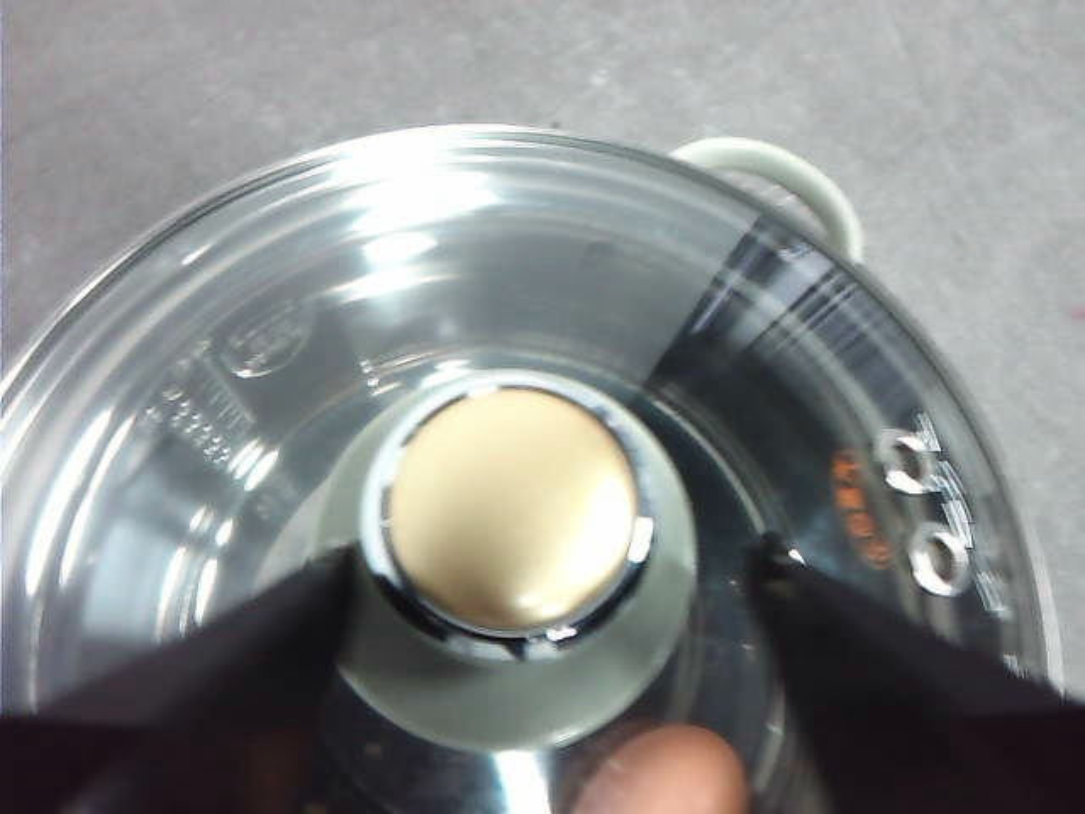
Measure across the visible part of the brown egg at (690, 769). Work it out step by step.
Physical size ≈ 4.1 cm
Edge pixels: (599, 769), (741, 769)
Apparent size = 741 - 599 = 142 px
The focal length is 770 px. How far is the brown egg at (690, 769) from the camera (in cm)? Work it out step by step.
Depth = focal length × physical size / apparent size = 770 × 4.1 / 142 = 22.2 cm
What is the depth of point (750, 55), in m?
0.423
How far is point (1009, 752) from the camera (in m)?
0.071
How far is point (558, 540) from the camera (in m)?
0.124
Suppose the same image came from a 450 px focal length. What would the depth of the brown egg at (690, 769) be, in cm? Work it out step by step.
Depth = focal length × physical size / apparent size = 450 × 4.1 / 142 = 13.0 cm
